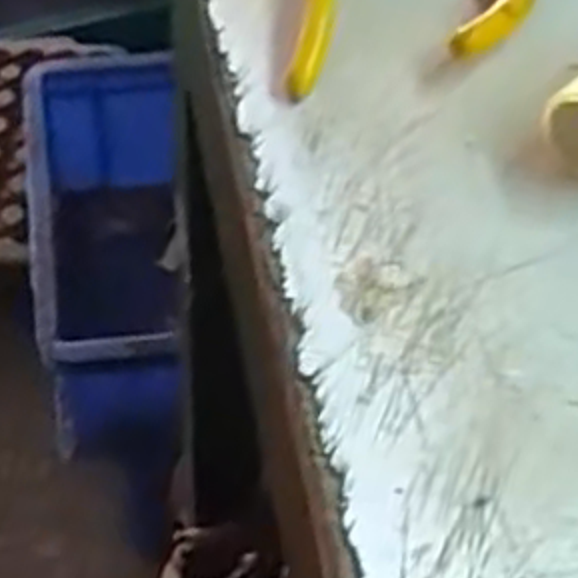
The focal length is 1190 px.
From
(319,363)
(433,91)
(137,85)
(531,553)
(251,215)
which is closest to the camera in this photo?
(531,553)

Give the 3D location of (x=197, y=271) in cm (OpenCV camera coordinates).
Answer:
(-4.4, -0.9, 56.7)

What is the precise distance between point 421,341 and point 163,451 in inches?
27.44

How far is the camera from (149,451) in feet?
3.12

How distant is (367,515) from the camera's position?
23.9 cm

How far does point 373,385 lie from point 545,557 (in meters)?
0.05

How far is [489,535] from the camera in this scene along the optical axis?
0.24 metres

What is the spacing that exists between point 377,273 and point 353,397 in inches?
1.49

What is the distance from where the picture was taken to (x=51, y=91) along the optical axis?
3.475 feet

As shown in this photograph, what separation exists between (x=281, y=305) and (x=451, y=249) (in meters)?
0.04

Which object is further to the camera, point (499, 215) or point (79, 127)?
point (79, 127)

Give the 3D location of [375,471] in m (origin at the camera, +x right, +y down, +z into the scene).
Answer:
(0.018, 0.038, 0.247)

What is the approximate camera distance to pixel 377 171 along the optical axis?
0.31m

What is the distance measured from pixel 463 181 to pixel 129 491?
73.1 centimetres

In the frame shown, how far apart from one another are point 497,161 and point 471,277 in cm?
4.3

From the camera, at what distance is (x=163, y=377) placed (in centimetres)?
82.6

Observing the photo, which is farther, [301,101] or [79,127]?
[79,127]

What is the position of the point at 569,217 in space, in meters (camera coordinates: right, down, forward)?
(0.069, -0.018, 0.300)

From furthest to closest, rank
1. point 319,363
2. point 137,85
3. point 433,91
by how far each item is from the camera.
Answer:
point 137,85, point 433,91, point 319,363

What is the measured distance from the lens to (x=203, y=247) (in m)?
0.55

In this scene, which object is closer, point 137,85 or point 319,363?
point 319,363

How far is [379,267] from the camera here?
285 mm

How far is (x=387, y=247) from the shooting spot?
0.29 m
